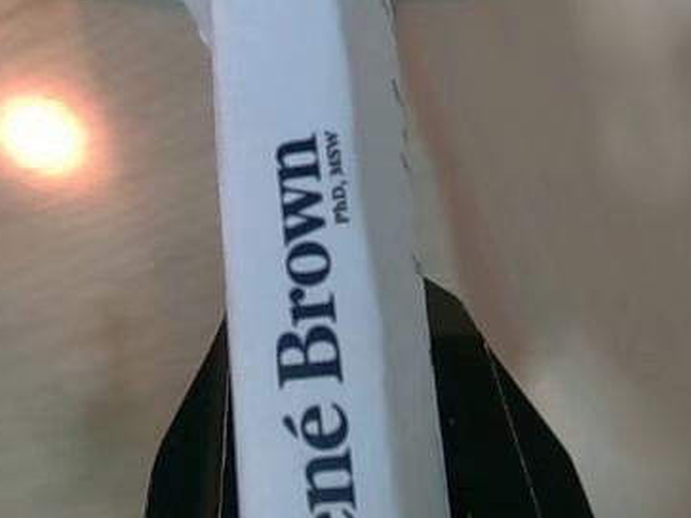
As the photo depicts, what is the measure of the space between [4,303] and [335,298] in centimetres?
86.7

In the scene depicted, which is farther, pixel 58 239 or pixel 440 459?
pixel 58 239

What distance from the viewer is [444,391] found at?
0.260 feet

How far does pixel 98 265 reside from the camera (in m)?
0.825

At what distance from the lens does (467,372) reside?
8.1cm

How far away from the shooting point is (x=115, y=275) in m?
0.820

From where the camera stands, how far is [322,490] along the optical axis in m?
0.063

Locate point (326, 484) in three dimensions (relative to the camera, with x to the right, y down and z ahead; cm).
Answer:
(-0.2, 1.8, 6.3)

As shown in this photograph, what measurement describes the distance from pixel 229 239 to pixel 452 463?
0.029 m

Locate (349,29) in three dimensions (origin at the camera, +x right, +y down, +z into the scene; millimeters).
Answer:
(0, -21, 70)

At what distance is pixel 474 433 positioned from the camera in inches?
2.98

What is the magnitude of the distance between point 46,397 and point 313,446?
0.831 meters

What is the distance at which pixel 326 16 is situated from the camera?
7.0 cm

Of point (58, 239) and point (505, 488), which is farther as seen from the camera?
point (58, 239)

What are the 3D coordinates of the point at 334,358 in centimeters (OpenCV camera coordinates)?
(-0.1, 0.8, 6.5)

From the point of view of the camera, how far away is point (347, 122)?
6.7cm

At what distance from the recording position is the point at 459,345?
8.4cm
